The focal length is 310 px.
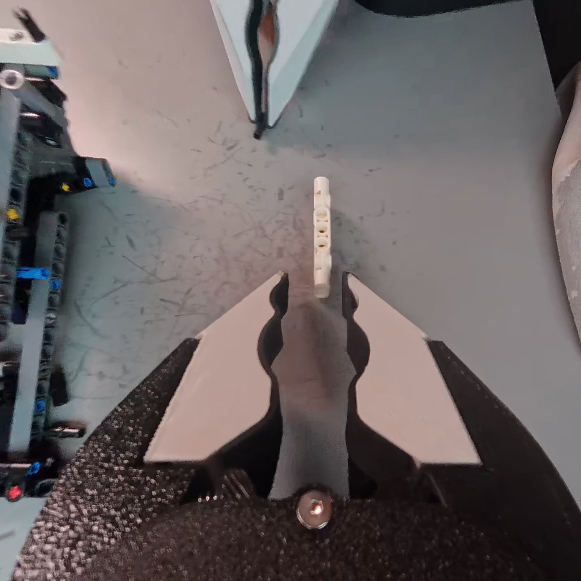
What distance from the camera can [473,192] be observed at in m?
0.177

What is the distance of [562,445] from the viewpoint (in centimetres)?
13.4

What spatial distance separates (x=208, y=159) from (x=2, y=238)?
104mm

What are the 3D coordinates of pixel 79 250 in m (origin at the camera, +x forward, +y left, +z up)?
(0.180, 0.112, 0.021)

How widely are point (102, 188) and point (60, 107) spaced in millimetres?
44

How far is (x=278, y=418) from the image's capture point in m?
0.079

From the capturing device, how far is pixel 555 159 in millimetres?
169

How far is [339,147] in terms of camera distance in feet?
0.625

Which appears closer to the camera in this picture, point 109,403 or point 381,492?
point 381,492

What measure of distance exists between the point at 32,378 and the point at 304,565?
15.6cm

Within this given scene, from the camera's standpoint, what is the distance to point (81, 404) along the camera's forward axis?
0.510ft

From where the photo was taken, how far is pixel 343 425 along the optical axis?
0.474 ft

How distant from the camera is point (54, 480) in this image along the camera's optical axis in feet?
0.442

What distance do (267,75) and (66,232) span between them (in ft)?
0.417

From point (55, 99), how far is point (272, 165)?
0.099m

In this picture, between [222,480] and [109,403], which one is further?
[109,403]

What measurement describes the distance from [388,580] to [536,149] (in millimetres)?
236

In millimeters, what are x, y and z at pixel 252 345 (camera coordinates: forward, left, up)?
(93, 11, -17)

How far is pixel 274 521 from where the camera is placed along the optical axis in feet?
0.157

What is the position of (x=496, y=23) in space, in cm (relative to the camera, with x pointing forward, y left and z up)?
(21.2, -14.3, 18.3)
